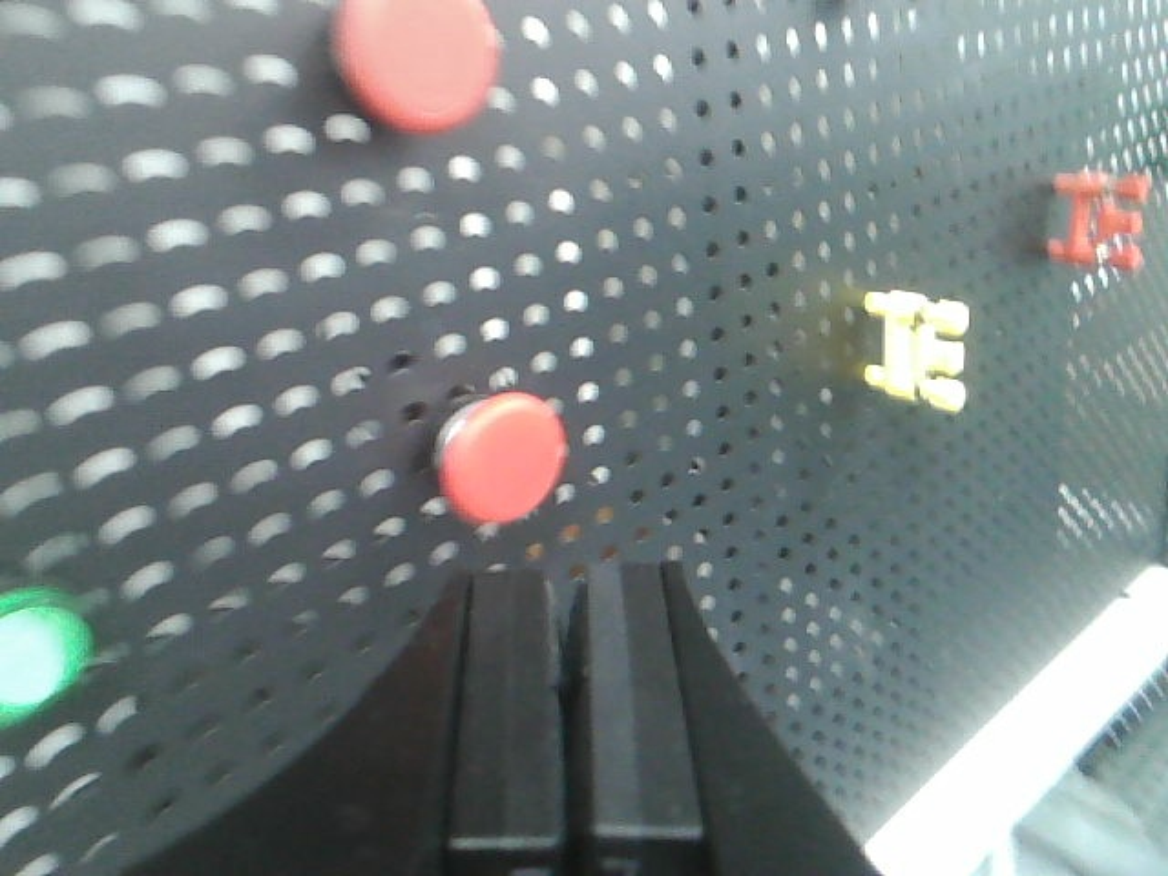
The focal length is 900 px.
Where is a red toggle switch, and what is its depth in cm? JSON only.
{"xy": [500, 455], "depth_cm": 25.4}
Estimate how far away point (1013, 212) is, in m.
0.446
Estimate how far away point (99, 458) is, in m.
0.217
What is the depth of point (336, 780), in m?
0.070
